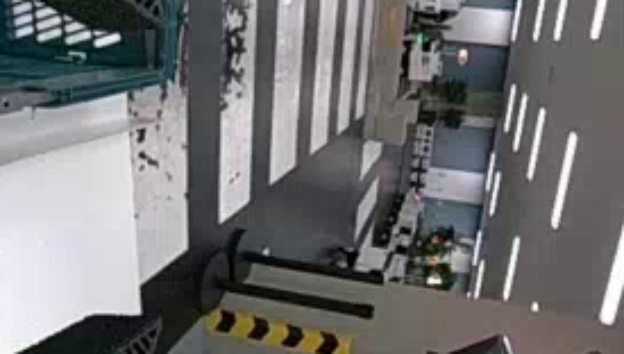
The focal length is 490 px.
How do the surface at [572, 78] and the surface at [330, 171] compare, which is closer to the camera? Return JSON.
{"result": "surface at [330, 171]"}
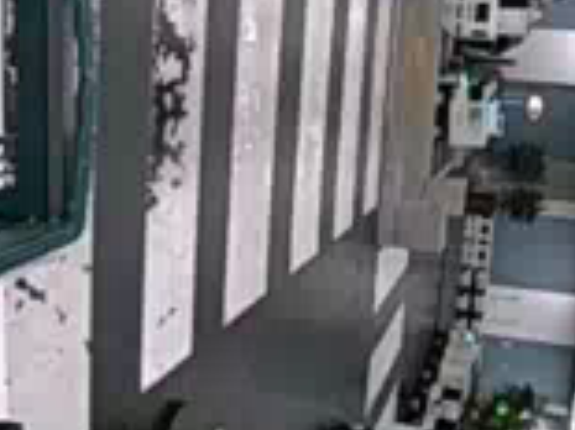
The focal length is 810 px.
How do the surface at [376, 131] and the surface at [317, 9] compare, which is closer to the camera? Return JSON.
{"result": "surface at [317, 9]"}
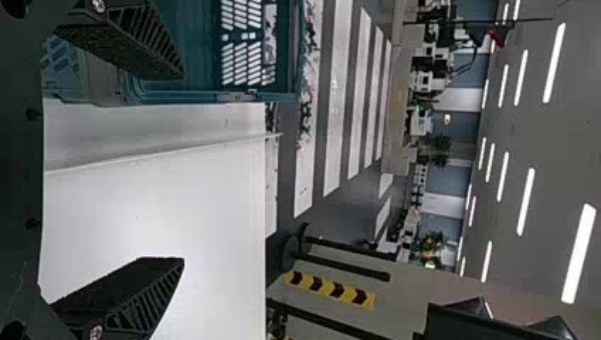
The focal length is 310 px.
How do the surface at [325, 309] and the surface at [547, 109] compare, which is closer to the camera? Return JSON.
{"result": "surface at [325, 309]"}
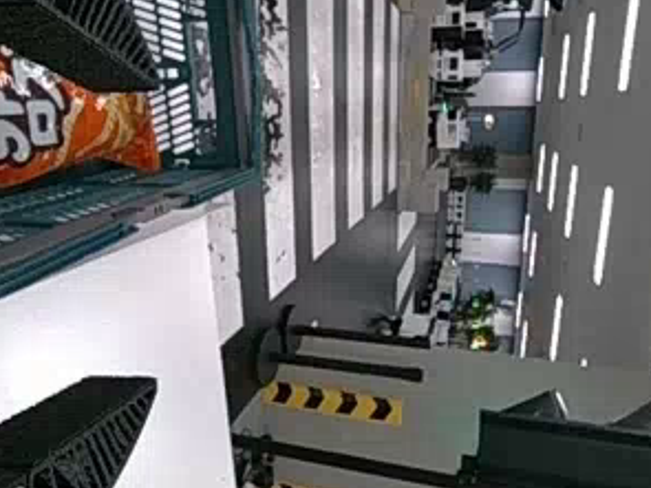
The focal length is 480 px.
How do the surface at [493, 274] and the surface at [599, 237] compare, which is closer to the camera? Return JSON.
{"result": "surface at [599, 237]"}
